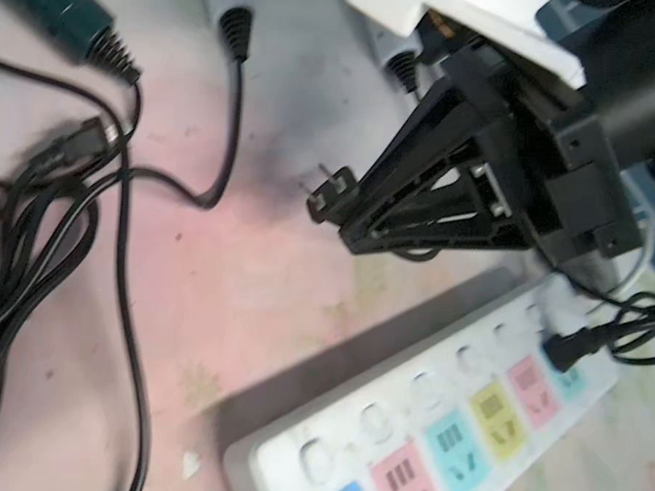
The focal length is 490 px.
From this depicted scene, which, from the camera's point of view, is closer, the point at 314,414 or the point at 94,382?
the point at 94,382

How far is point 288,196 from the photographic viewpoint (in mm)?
304

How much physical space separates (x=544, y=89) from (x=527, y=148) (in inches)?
0.83

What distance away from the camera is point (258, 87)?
1.057ft

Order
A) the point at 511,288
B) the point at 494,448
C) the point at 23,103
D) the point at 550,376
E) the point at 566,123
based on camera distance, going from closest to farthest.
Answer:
the point at 566,123 < the point at 23,103 < the point at 494,448 < the point at 550,376 < the point at 511,288

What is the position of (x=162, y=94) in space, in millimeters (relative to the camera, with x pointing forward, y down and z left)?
(270, -82, 98)

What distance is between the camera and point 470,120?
0.685 feet

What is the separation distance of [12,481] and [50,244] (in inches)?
3.42

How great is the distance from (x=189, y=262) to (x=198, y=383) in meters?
0.056

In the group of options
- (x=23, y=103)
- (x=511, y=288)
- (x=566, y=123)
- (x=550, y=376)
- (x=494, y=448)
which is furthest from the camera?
(x=511, y=288)

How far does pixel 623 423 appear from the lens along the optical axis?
44.0cm

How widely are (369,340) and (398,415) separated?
0.179ft

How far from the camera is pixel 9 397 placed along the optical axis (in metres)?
0.175

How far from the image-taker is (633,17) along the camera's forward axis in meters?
0.207

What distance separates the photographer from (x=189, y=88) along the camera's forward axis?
0.284m

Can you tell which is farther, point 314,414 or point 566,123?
point 314,414

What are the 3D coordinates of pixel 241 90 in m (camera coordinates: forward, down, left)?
(0.302, -0.091, 0.056)

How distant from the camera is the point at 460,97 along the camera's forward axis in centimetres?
22.0

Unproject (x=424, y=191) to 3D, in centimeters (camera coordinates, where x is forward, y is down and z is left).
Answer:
(23.7, -2.3, -4.0)

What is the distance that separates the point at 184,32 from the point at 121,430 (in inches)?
8.82

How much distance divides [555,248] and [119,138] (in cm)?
19.6

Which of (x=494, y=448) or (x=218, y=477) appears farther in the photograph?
(x=494, y=448)

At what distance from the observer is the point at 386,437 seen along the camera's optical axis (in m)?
0.248
